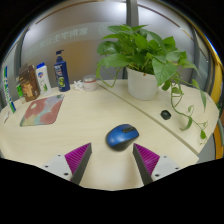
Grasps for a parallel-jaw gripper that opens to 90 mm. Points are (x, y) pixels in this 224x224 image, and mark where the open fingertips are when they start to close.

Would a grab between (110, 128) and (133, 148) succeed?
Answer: Yes

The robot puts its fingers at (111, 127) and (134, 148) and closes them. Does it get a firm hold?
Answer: Yes

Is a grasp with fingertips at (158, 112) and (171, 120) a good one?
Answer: No

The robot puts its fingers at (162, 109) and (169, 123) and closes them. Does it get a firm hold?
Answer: Yes

